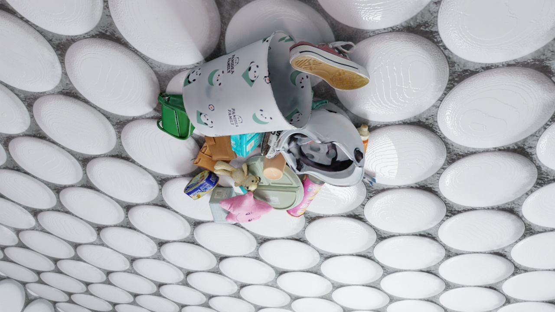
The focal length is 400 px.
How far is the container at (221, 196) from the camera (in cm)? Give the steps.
Endpoints: (225, 187), (217, 222)
Actual size ≈ 13.3 cm
Size in pixels = sqrt((225 - 217)^2 + (222 - 187)^2) = 36 px
Depth = focal length * actual size / size in pixels = 400 * 13.3 / 36 = 147.8 cm
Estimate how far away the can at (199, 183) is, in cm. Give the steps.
Endpoints: (189, 196), (213, 172)
Actual size ≈ 12.0 cm
Size in pixels = sqrt((213 - 189)^2 + (196 - 172)^2) = 34 px
Depth = focal length * actual size / size in pixels = 400 * 12.0 / 34 = 141.2 cm
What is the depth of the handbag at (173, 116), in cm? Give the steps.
Endpoints: (175, 94), (175, 138)
Actual size ≈ 12.8 cm
Size in pixels = 138 - 94 = 44 px
Depth = focal length * actual size / size in pixels = 400 * 12.8 / 44 = 116.4 cm
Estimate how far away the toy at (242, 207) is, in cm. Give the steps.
Endpoints: (225, 219), (270, 205)
Actual size ≈ 15.9 cm
Size in pixels = sqrt((270 - 225)^2 + (219 - 205)^2) = 47 px
Depth = focal length * actual size / size in pixels = 400 * 15.9 / 47 = 135.3 cm
